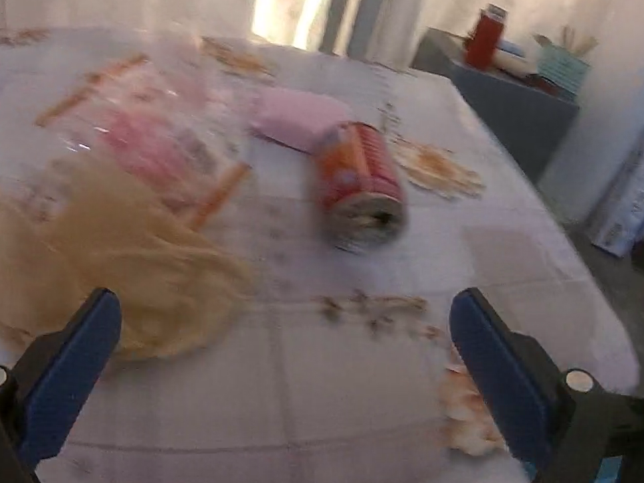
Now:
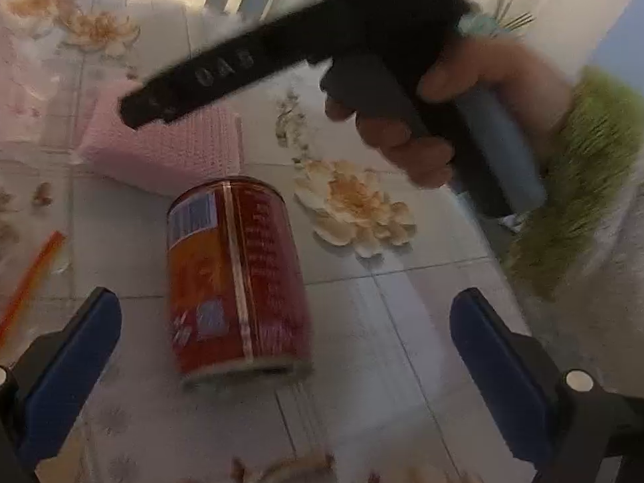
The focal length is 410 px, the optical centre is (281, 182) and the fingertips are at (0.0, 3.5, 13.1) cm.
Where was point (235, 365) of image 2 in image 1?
[361, 198]
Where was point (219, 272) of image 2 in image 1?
[349, 158]
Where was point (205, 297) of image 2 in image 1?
[342, 168]
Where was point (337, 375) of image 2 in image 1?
[427, 253]
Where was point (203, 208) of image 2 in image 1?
[337, 135]
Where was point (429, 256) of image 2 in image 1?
[493, 202]
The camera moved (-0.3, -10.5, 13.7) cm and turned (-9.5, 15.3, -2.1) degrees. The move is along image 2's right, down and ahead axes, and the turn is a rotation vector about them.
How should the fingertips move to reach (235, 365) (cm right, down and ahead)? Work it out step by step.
Same point in image 1: (361, 198)
Lens distortion: significant, but it mostly cancels in the depth
Without the rotation = (361, 198) rotated by (9.5, -15.3, 2.1) degrees = (251, 131)
Shift in y = 131 − 365 = -234 px
Pixels from centre = 131 − 182 = -51 px
Depth = (focal length × move down − pixels from centre × move ahead) ÷ shift = (410 × (-10.5) − (-51) × 13.7) ÷ (-234) = (-4305 − (-698.7)) ÷ (-234) = -3606.3 ÷ (-234) = 15.4 cm
Right of the camera ≈ -1.8 cm
Down from the camera ≈ 7.5 cm
Offset = (right, down, depth) − fingertips = (-1.8, 7.5, 15.4) − (0.0, 3.5, 13.1) = (-1.8, 4.0, 2.3) cm
Would closing now pinch that exact spot? no
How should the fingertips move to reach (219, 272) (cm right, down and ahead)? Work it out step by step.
Same point in image 1: (349, 158)
Lens distortion: small
Without the rotation = (349, 158) rotated by (9.5, -15.3, 2.1) degrees = (241, 89)
Shift in y = 89 − 272 = -183 px
Pixels from centre = 89 − 182 = -93 px
Depth = (focal length × move down − pixels from centre × move ahead) ÷ shift = (410 × (-10.5) − (-93) × 13.7) ÷ (-183) = (-4305 − (-1274.1)) ÷ (-183) = -3030.9 ÷ (-183) = 16.6 cm
Right of the camera = (x − centre x) × depth ÷ focal length = (219 − 281) × 16.6 ÷ 410 = -2.5 cm
Down from the camera = (y − centre y) × depth ÷ focal length = (272 − 182) × 16.6 ÷ 410 = 3.6 cm
Offset = (right, down, depth) − fingertips = (-2.5, 3.6, 16.6) − (0.0, 3.5, 13.1) = (-2.5, 0.1, 3.5) cm
Would closing now pinch that exact spot? no
